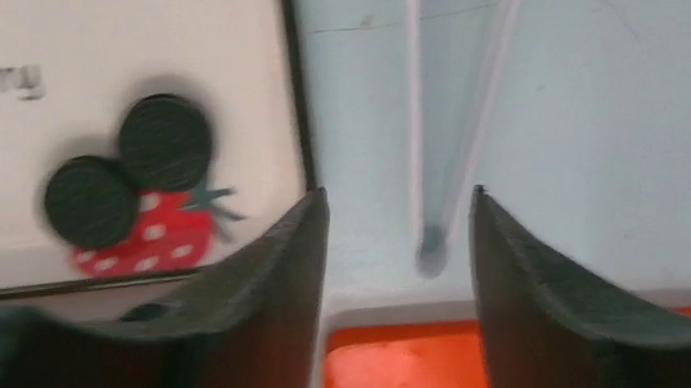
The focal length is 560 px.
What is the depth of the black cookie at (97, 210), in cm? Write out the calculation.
Physical size ≈ 4.4 cm
Edges: (57, 170), (125, 238)
Size in pixels = √((125 - 57)² + (238 - 170)²) = 96 px
Depth = focal length × physical size / size in pixels = 560 × 4.4 / 96 = 25.7 cm
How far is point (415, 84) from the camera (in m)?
0.274
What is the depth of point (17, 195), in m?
0.266
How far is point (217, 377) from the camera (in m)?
0.062
